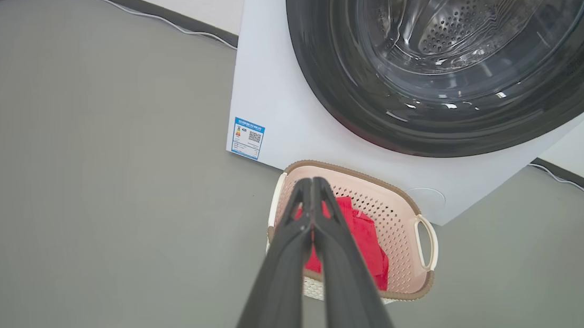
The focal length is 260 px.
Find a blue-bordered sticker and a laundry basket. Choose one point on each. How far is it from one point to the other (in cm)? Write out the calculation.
Blue-bordered sticker: pixel (246, 132), depth ≈ 62.1 cm
Laundry basket: pixel (386, 203), depth ≈ 59.9 cm
Difference across the image ≈ 36.7 cm
Depth difference = 62.1 − 59.9 = 2.2 cm
Total distance = √(difference across the image² + depth difference²) = √(36.7² + 2.2²) = 36.8 cm
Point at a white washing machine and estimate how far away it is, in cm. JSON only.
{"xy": [421, 70], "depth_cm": 46.2}
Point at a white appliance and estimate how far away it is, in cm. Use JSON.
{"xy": [285, 131], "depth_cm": 59.2}
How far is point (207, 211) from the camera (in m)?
0.575
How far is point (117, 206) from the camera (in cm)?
52.3
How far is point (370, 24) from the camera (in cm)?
42.2
